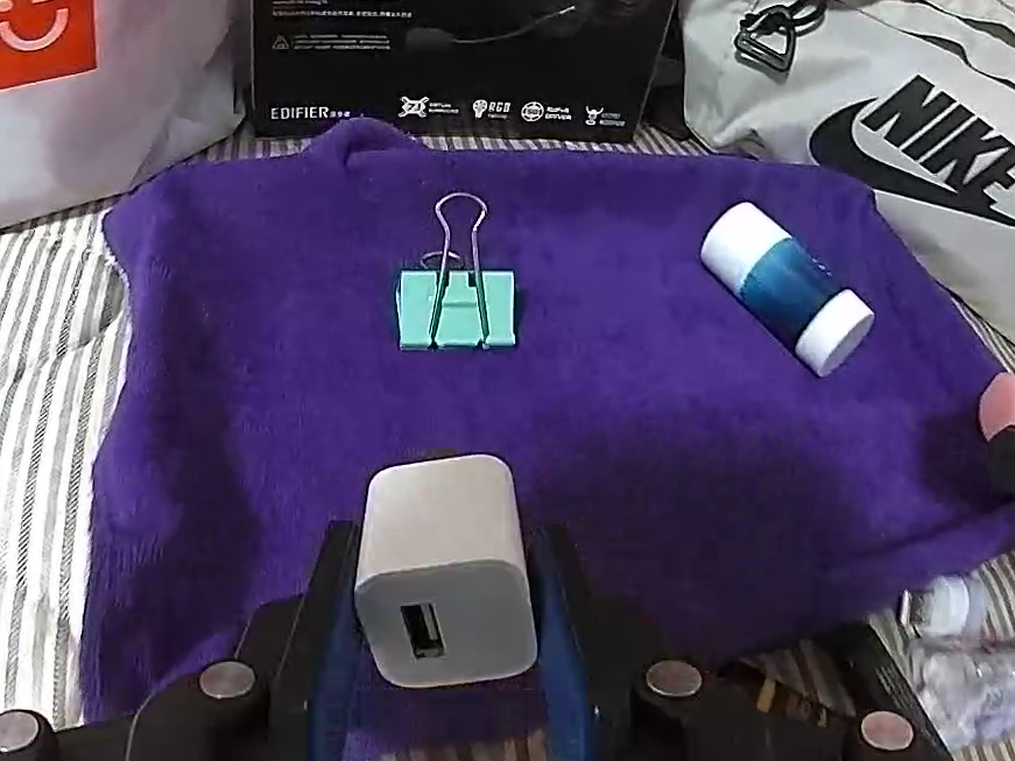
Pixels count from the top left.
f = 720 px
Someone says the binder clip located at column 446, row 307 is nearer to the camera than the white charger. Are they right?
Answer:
no
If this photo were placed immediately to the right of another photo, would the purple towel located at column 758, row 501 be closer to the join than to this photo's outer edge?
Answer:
no
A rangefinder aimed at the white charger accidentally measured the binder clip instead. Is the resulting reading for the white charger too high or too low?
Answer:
too high
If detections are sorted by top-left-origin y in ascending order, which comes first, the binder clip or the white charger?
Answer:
the binder clip
